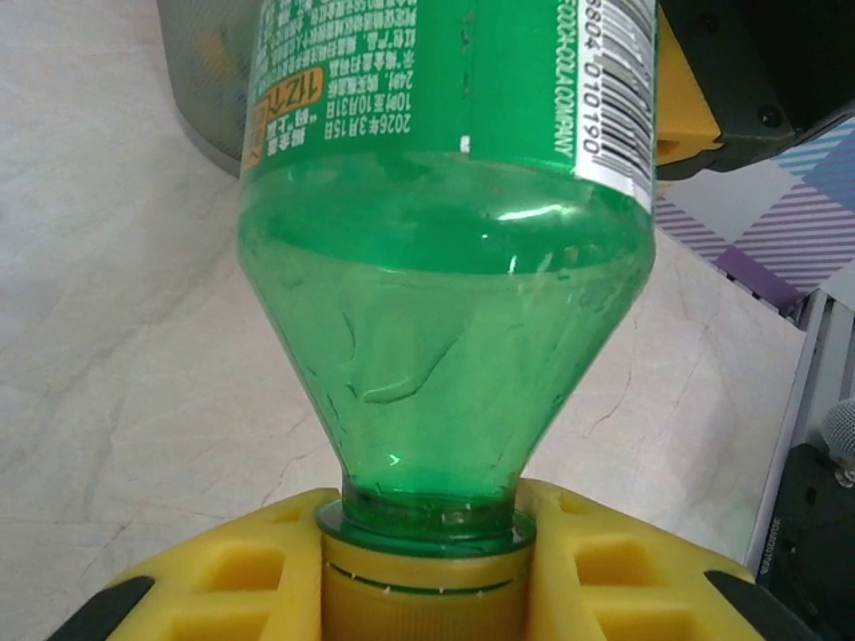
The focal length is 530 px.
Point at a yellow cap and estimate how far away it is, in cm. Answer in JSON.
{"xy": [381, 597], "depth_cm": 6.0}
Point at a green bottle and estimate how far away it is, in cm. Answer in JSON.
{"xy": [446, 223], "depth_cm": 5.3}
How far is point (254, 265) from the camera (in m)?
0.064
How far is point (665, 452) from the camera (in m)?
0.357
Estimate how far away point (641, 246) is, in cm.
6.2
